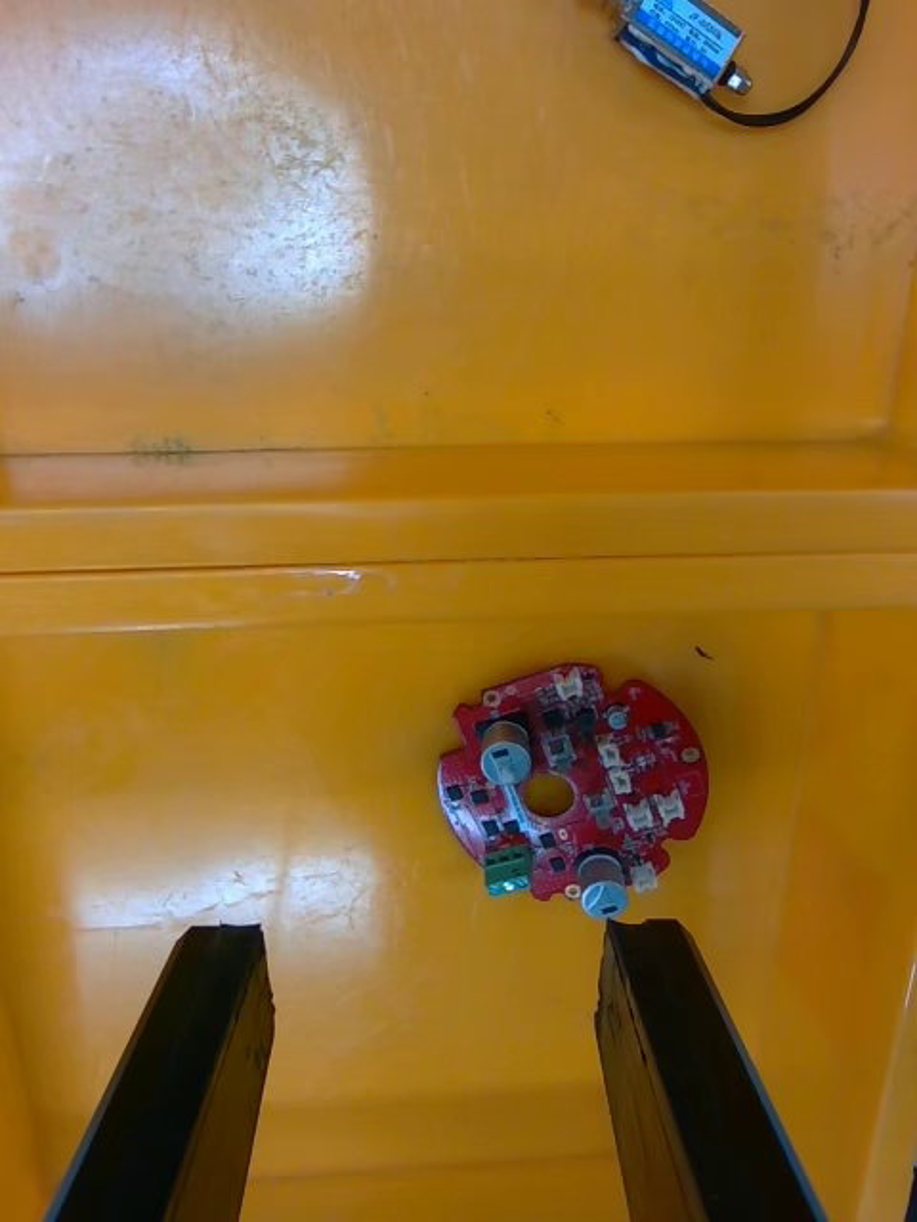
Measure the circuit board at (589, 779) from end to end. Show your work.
Actual span ~ 9.2 cm
Edge pixels: (439, 798), (705, 765)
Span in pixels = sqrt((705 - 439)**2 + (798 - 765)**2) = 268 px
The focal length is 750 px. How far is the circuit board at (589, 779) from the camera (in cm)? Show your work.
Depth = focal length * actual span / span in pixels = 750 * 9.2 / 268 = 25.7 cm
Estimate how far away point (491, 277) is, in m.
0.219
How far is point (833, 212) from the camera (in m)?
0.219
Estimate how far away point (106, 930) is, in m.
0.277
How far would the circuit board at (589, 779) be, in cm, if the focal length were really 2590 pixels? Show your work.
Depth = focal length * actual span / span in pixels = 2590 * 9.2 / 268 = 88.9 cm
